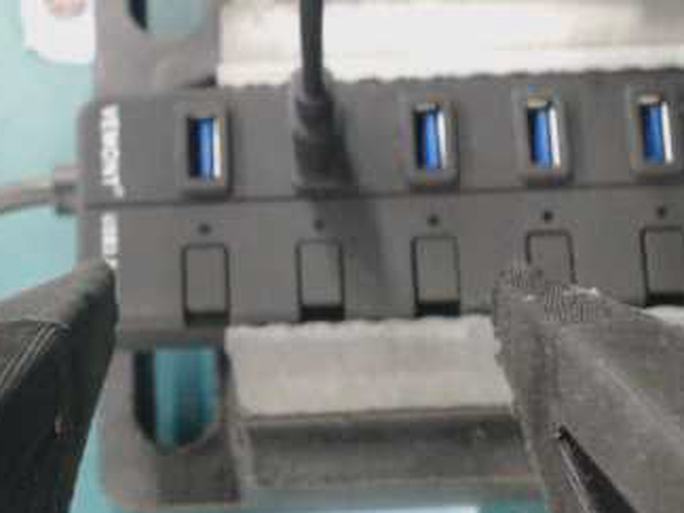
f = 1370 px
| camera depth of the fixed hub located at (501, 193) (mm) | 252 |
| depth at point (520, 155) (mm) | 252 |
| depth at the USB located at (319, 144) (mm) | 239 |
| Euclidean distance point (144, 412) to the fixed hub located at (501, 193) (mm) | 94 |
| distance camera to point (389, 357) (mm) | 244 |
